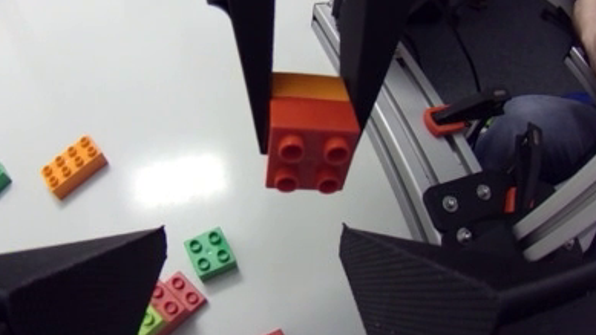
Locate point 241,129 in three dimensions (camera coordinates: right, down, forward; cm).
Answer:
(-5.5, -3.8, 33.8)

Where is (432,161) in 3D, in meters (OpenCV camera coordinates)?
(0.119, -0.004, 0.290)

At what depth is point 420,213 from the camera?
0.273 metres

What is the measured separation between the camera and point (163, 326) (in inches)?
8.03

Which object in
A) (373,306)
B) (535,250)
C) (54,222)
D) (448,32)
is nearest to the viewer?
(373,306)

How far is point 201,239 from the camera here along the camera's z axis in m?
0.257

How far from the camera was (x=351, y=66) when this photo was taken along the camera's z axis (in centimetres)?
13.6

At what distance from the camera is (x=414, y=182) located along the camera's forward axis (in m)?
0.278

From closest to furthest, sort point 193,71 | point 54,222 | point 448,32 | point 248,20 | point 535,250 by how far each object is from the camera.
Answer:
point 248,20
point 535,250
point 54,222
point 193,71
point 448,32

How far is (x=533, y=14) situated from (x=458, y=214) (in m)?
2.631

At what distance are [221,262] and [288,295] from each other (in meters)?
0.059

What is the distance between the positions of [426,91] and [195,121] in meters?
0.238

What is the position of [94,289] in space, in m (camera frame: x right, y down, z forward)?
(-0.045, 0.029, 0.065)

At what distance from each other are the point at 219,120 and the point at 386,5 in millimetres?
246

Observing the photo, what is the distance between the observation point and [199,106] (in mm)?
349

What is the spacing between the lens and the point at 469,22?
172.4 centimetres

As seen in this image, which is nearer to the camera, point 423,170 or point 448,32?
point 423,170

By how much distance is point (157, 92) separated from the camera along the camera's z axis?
13.94 inches

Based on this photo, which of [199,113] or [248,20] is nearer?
[248,20]

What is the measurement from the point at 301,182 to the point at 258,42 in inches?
2.15

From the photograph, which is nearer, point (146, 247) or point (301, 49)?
point (146, 247)

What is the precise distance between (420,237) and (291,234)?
10.9 cm

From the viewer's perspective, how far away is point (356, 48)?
0.132 m
